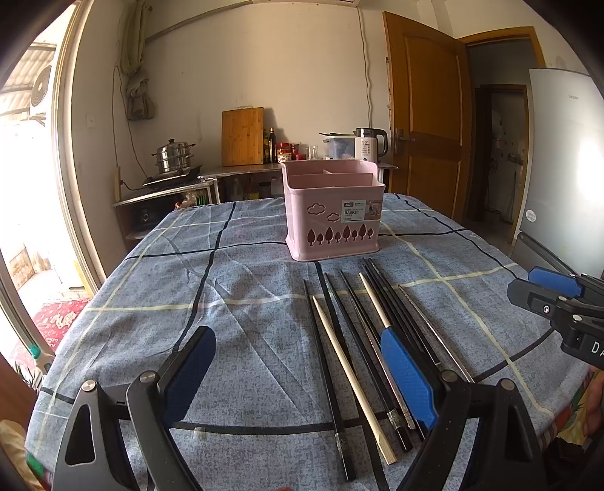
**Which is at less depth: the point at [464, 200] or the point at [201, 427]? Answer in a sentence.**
For the point at [464, 200] versus the point at [201, 427], closer to the camera is the point at [201, 427].

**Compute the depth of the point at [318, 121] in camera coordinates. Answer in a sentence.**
Relative to the camera, the point at [318, 121] sits at a depth of 4.9 feet.

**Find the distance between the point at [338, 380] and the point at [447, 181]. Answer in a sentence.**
As the crow flies, the point at [338, 380] to the point at [447, 181] is 6.1 feet.

